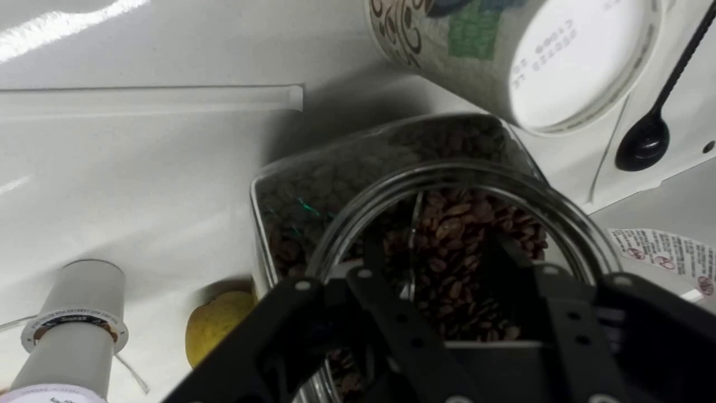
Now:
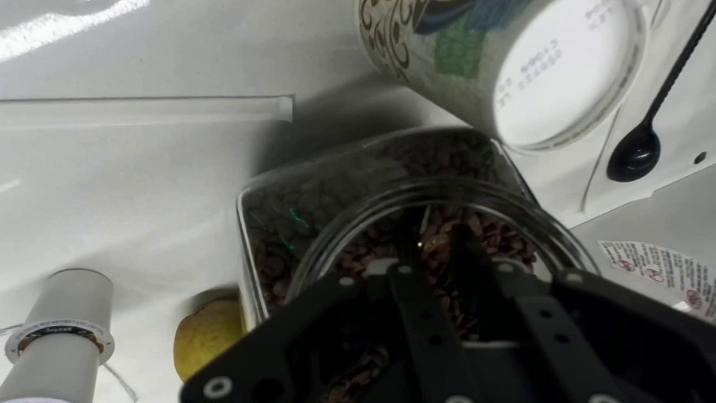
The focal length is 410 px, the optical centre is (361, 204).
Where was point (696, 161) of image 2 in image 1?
[704, 150]
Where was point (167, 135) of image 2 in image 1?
[179, 124]
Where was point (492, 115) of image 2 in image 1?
[507, 96]
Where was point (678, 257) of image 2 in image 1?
[689, 243]
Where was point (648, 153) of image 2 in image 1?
[656, 142]
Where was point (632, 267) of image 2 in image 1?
[642, 255]
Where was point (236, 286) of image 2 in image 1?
[249, 276]
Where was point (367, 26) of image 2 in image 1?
[377, 12]
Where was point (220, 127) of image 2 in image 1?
[230, 117]
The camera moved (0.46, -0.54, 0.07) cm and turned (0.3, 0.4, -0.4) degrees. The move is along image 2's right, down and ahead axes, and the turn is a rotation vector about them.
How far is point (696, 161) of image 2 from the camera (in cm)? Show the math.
In image 1: (704, 150)
Lens distortion: small
With the camera's turn undone = (704, 150) rotated by (-0.3, -0.4, 0.4) degrees = (699, 155)
Parallax in y = 155 - 161 = -6 px, too small to triangulate
Depth by eye ≈ 38.9 cm
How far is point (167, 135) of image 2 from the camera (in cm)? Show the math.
In image 1: (179, 124)
Lens distortion: small
With the camera's turn undone = (179, 124) rotated by (-0.3, -0.4, 0.4) degrees = (176, 125)
Parallax in y = 125 - 135 = -10 px
Pixels from centre = 125 - 204 = -79 px
Depth = (focal length · move down - pixels from centre · move ahead) / parallax = (410 · (-0.54) - (-79) · 0.07) / (-10) = (-221.4 - (-5.53)) / (-10) = -215.87 / (-10) = 21.6 cm
